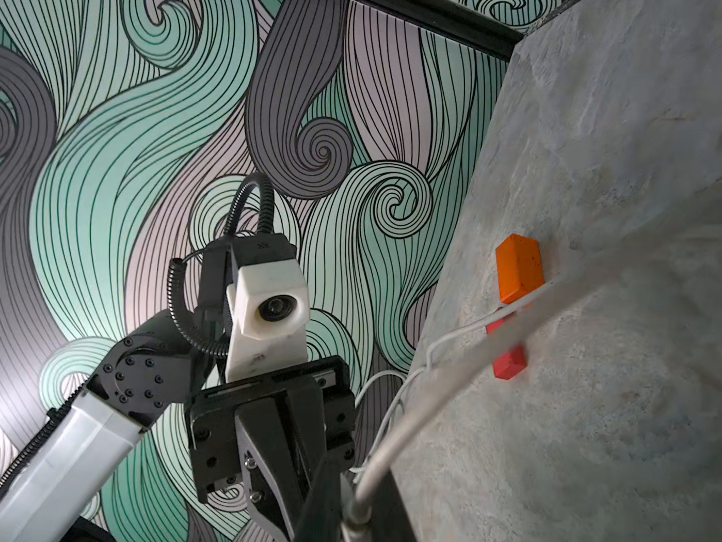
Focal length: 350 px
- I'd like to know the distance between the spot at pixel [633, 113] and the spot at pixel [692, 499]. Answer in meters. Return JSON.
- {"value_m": 0.232}
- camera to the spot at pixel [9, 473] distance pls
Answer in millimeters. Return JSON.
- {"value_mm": 281}
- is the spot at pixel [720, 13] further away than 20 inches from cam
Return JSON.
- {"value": false}
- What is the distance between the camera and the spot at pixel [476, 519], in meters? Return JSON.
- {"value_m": 0.329}
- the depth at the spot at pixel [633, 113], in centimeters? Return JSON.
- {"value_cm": 26.3}
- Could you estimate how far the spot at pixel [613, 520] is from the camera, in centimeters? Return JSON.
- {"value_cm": 21.2}
